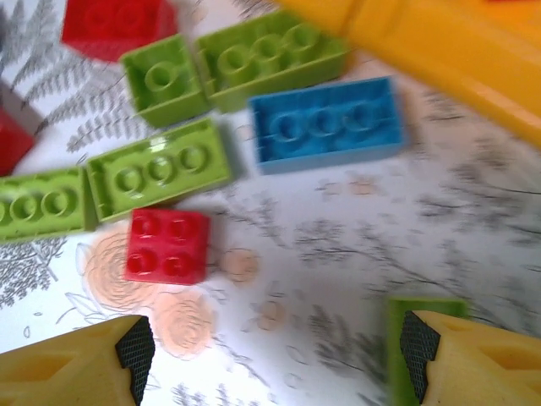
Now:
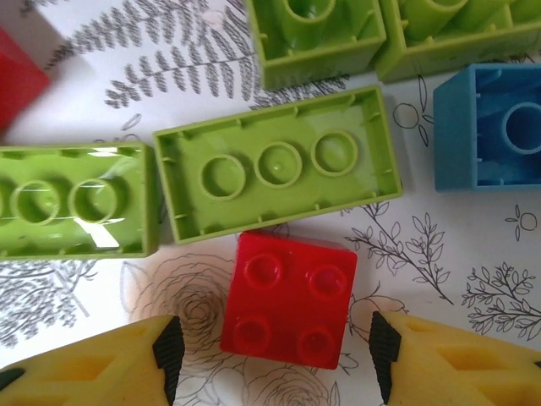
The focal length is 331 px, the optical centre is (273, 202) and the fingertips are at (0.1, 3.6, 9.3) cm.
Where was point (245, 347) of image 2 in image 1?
[136, 272]
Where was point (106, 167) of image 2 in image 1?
[62, 183]
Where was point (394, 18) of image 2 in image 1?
[205, 79]
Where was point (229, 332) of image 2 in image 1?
[128, 267]
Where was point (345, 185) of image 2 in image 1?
[200, 176]
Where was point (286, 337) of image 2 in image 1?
[160, 265]
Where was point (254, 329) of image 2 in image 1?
[140, 262]
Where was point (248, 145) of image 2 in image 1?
[142, 160]
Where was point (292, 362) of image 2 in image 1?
[166, 281]
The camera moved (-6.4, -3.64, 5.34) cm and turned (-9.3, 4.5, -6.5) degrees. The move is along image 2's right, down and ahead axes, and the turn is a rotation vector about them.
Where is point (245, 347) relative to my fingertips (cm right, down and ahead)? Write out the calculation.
In image 1: (136, 272)
Lens distortion: small
Corrected for the turn = (136, 272) rotated by (9.3, -4.5, 6.5) degrees = (103, 201)
Parallax in y = 201 - 347 = -146 px
Pixels from centre = 201 - 202 = -1 px
Depth = (focal length * move down - pixels from centre * move ahead) / parallax = (331 * (-3.64) - (-1) * 5.34) / (-146) = (-1204.84 - (-5.34)) / (-146) = -1199.5 / (-146) = 8.2 cm
Right of the camera = (x - centre x) * depth / focal length = (245 - 273) * 8.2 / 331 = -0.7 cm
Down from the camera = (y - centre y) * depth / focal length = (347 - 202) * 8.2 / 331 = 3.6 cm
From the fingertips = (right, down, depth) - fingertips = (-0.7, 3.6, 8.2) - (0.1, 3.6, 9.3) = (-0.8, 0.0, -1.1) cm
Between the fingers? yes
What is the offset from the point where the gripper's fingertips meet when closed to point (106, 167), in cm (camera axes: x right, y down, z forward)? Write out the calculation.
In image 1: (62, 183)
Lens distortion: small
Corrected for the turn = (62, 183) rotated by (9.3, -4.5, 6.5) degrees = (23, 98)
Parallax in x = 23 - 106 = -83 px
Pixels from centre = 23 - 273 = -250 px
Depth = (focal length * move right - pixels from centre * move ahead) / parallax = (331 * (-6.4) - (-250) * 5.34) / (-83) = (-2118.4 - (-1335)) / (-83) = -783.4 / (-83) = 9.4 cm
Right of the camera = (x - centre x) * depth / focal length = (106 - 273) * 9.4 / 331 = -4.7 cm
Down from the camera = (y - centre y) * depth / focal length = (167 - 202) * 9.4 / 331 = -1.0 cm
From the fingertips = (right, down, depth) - fingertips = (-4.7, -1.0, 9.4) - (0.1, 3.6, 9.3) = (-4.8, -4.6, 0.1) cm
Between the fingers? no
